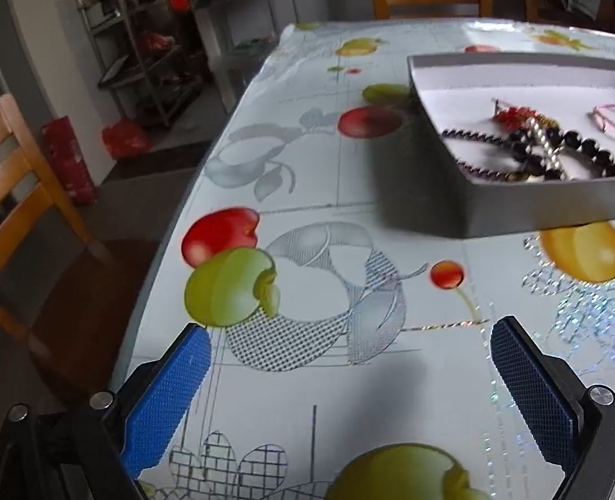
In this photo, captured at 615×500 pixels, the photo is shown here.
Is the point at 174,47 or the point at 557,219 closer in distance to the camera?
the point at 557,219

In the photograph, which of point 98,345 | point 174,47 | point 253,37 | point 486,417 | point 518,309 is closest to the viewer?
point 486,417

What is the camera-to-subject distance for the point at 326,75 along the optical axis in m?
0.351

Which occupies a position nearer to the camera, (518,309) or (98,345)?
(518,309)

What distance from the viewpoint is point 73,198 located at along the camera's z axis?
177.4cm

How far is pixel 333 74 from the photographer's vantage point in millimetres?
348

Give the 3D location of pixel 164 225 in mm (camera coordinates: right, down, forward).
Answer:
(-637, -99, 1461)

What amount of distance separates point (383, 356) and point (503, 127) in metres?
0.198

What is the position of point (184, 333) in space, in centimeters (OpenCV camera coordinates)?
(-4.0, 2.7, 10.6)

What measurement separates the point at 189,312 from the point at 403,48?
0.395m

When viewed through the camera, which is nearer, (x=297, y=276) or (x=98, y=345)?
(x=297, y=276)

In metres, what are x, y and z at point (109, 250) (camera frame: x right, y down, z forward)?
(-0.507, 0.009, 0.787)

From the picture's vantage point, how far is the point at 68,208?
2.482 ft

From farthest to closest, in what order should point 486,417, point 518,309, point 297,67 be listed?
point 297,67
point 518,309
point 486,417

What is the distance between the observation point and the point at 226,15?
111.1cm

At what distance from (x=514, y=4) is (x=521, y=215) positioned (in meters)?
1.249

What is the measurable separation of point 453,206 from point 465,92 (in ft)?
0.512

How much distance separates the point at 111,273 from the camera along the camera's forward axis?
727 millimetres

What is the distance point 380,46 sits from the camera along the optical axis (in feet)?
1.296

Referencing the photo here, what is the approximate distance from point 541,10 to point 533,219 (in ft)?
3.844

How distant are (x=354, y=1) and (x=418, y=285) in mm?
1246

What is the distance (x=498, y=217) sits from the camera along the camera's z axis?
0.154 m

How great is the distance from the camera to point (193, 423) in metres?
0.137
